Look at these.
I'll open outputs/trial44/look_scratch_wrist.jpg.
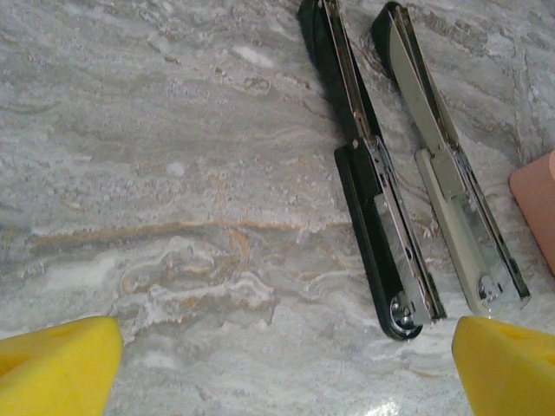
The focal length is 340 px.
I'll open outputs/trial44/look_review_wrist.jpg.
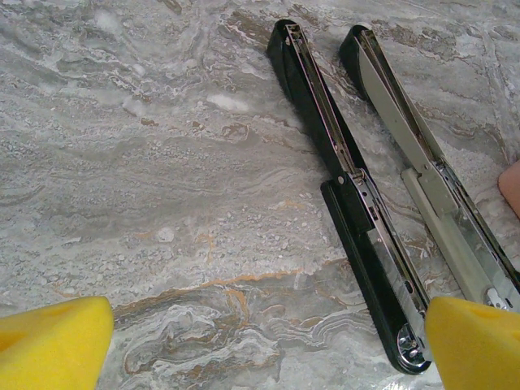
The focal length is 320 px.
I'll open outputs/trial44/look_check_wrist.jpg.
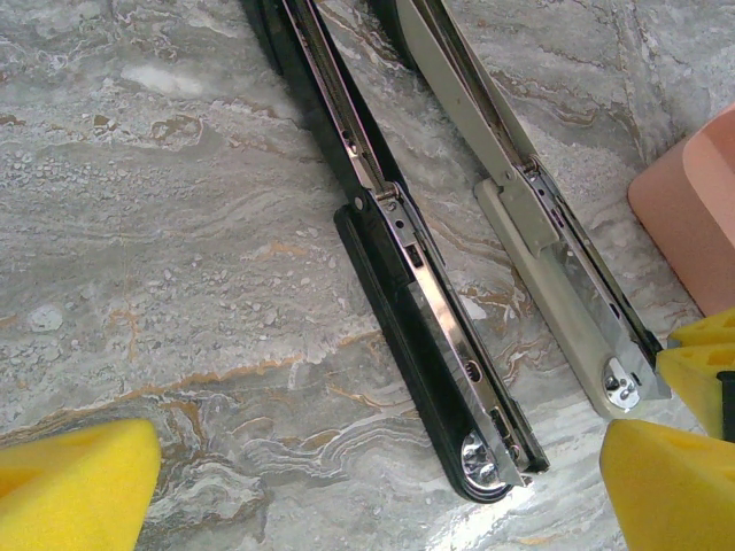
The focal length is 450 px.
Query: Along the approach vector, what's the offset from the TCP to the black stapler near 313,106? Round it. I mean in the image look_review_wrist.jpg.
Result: 18 centimetres.
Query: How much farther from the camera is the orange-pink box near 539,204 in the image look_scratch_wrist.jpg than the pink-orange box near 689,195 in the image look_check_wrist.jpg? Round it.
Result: 6 centimetres.
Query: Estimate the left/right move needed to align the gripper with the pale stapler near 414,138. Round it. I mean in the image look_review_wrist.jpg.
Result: 12 centimetres right.
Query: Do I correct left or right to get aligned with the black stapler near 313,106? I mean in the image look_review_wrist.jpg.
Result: Right.
